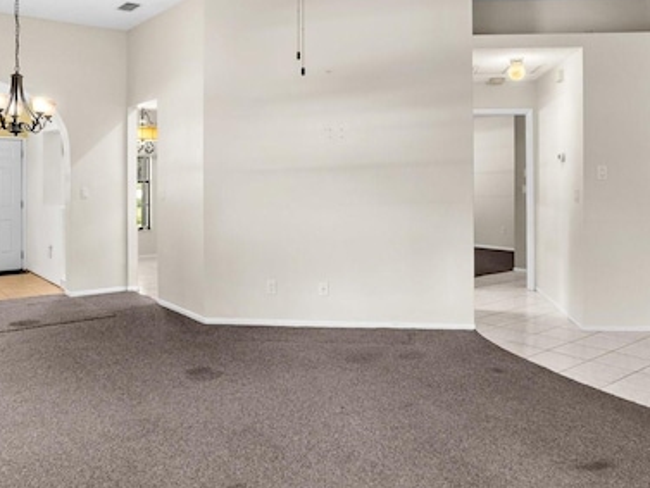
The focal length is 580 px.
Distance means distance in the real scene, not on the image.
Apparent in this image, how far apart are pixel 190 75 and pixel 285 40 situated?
1032 mm

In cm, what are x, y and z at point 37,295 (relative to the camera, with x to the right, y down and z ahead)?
(-340, 59, 710)

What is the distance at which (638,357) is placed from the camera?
14.4ft

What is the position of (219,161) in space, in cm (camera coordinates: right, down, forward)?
(-96, -77, 538)

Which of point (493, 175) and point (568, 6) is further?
point (493, 175)

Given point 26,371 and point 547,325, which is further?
point 547,325

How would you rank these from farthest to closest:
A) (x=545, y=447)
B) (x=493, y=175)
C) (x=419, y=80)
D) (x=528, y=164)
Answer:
(x=493, y=175)
(x=528, y=164)
(x=419, y=80)
(x=545, y=447)

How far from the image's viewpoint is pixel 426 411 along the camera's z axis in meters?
3.41

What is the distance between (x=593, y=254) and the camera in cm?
516

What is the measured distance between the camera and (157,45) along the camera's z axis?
6.20 meters

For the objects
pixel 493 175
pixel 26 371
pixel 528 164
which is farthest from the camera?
pixel 493 175

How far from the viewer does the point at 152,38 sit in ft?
20.7

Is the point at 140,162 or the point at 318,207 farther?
the point at 140,162

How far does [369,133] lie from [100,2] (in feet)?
9.90

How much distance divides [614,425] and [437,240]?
2.26 metres

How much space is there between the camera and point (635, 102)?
5002mm

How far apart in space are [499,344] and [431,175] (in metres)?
1.53

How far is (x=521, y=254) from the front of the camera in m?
8.38

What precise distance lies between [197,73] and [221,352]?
2615 millimetres

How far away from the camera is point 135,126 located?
6995 mm

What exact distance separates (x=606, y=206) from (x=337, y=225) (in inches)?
95.1

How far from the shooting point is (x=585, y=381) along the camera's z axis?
3881 mm

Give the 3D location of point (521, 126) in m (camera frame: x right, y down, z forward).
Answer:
(2.88, -1.73, 8.34)
